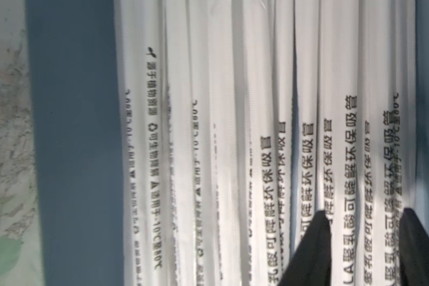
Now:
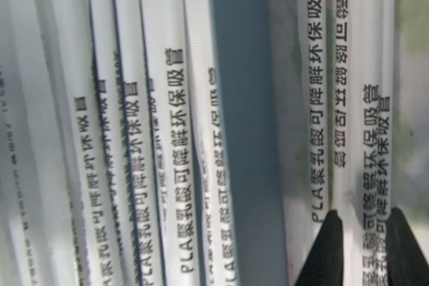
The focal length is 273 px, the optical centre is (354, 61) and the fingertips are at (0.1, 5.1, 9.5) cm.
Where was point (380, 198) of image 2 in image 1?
out of view
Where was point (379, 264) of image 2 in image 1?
out of view
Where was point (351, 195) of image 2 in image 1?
out of view
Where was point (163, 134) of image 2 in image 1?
[336, 167]
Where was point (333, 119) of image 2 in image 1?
out of view
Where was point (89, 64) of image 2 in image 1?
[272, 110]
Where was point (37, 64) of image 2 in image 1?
[228, 110]
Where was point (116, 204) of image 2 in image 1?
[282, 231]
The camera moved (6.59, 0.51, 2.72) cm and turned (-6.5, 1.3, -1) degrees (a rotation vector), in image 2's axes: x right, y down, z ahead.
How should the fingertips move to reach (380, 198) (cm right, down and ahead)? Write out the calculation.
Match in image 1: out of view, so can't triangulate
Estimated depth ≈ 10.6 cm
Right of the camera ≈ 1.0 cm
Down from the camera ≈ 4.9 cm
Offset = (right, down, depth) − fingertips = (1.0, 4.9, 10.6) − (0.1, 5.1, 9.5) = (0.9, -0.2, 1.1) cm
Between the fingers? maybe
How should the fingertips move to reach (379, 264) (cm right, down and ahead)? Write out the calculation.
Match in image 1: out of view, so can't triangulate
Estimated depth ≈ 10.9 cm
Right of the camera ≈ 1.0 cm
Down from the camera ≈ 7.6 cm
Offset = (right, down, depth) − fingertips = (1.0, 7.6, 10.9) − (0.1, 5.1, 9.5) = (0.9, 2.5, 1.4) cm
Between the fingers? no
